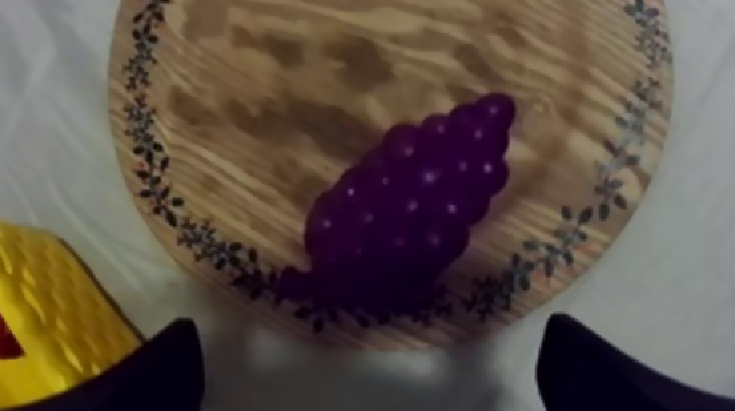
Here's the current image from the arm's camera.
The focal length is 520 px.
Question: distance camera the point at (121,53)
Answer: 29.4cm

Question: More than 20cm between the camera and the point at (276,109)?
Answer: yep

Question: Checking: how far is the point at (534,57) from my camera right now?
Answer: 26.7cm

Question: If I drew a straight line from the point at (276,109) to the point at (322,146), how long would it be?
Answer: 3.5cm

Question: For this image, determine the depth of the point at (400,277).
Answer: 26.2cm

